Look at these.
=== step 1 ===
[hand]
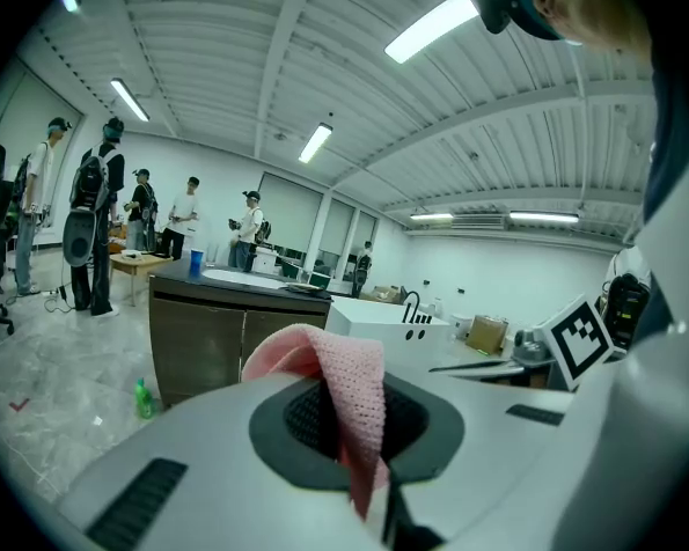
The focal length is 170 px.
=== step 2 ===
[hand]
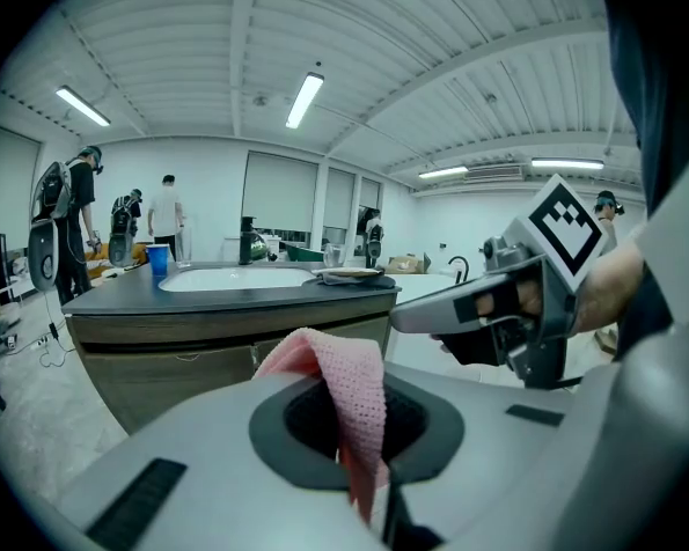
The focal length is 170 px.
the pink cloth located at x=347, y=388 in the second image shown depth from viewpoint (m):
0.07
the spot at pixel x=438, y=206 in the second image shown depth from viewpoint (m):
4.35
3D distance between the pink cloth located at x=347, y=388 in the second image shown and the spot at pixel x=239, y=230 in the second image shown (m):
3.78
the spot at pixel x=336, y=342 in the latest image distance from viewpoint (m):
0.09
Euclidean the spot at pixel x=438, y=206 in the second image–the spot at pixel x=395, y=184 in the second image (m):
1.35
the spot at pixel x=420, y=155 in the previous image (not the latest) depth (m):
2.29
